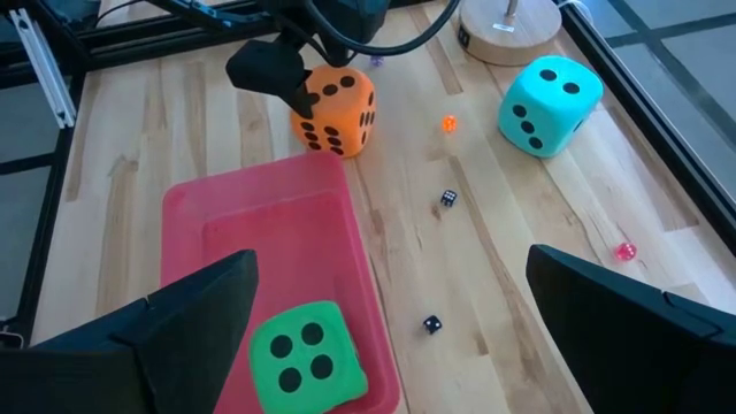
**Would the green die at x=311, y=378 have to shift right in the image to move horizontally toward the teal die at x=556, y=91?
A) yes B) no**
A) yes

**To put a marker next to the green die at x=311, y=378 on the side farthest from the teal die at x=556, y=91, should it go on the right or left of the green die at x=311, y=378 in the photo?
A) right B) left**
B) left

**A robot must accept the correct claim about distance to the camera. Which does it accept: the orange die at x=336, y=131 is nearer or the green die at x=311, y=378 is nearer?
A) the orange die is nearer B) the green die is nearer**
B) the green die is nearer

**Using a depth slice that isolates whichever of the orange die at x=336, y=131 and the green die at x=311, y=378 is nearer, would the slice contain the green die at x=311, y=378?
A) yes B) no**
A) yes

